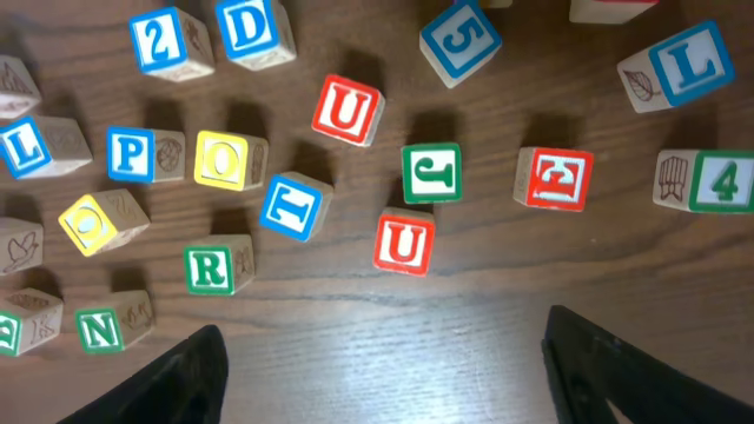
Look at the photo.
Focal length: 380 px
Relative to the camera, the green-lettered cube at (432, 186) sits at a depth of 20cm.
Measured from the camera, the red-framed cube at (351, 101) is 20cm away.
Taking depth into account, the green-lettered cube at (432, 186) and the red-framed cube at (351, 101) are 6cm apart.
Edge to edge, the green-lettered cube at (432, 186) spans 3cm.
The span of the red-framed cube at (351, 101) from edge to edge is 3cm.
